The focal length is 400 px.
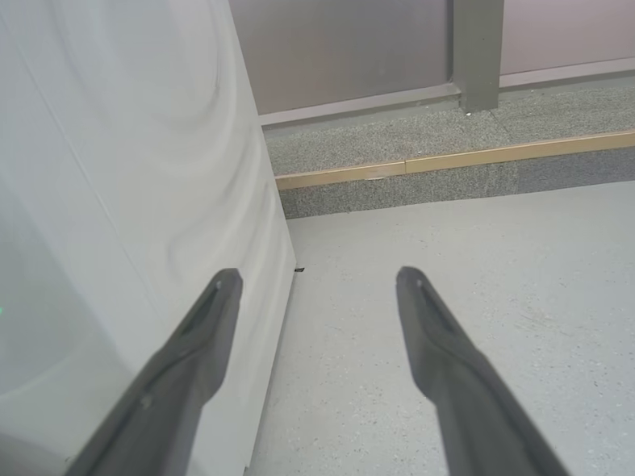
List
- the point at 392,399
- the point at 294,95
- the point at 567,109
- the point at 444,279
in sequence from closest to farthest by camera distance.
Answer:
the point at 392,399
the point at 444,279
the point at 567,109
the point at 294,95

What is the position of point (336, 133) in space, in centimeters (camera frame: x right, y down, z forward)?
(5.0, -28.2, 105.7)

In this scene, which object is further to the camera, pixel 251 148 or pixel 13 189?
pixel 251 148

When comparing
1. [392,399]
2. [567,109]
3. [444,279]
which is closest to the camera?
[392,399]

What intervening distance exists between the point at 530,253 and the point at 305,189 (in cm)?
48.8

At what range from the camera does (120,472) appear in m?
0.061

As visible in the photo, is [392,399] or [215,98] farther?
[392,399]

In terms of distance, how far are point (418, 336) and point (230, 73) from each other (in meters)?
0.513

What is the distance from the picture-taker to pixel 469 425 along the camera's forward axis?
71 millimetres

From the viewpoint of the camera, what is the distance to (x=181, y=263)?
0.369 metres

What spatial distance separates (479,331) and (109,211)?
52.3cm

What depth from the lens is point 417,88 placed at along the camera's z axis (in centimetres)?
113.1

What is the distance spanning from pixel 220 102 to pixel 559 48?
95.5 centimetres

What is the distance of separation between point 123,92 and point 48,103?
0.248 feet

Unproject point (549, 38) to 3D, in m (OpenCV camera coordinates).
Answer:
(0.594, -0.512, 0.977)

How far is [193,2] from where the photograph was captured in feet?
1.393

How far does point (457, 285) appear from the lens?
0.683 meters

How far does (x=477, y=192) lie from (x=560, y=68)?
45.4cm

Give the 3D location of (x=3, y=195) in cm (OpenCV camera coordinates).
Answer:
(-17.1, -2.3, 21.2)

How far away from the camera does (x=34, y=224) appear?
0.224 metres

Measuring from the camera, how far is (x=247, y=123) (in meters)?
0.573

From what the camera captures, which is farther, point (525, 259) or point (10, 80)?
point (525, 259)

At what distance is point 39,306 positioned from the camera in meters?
0.260
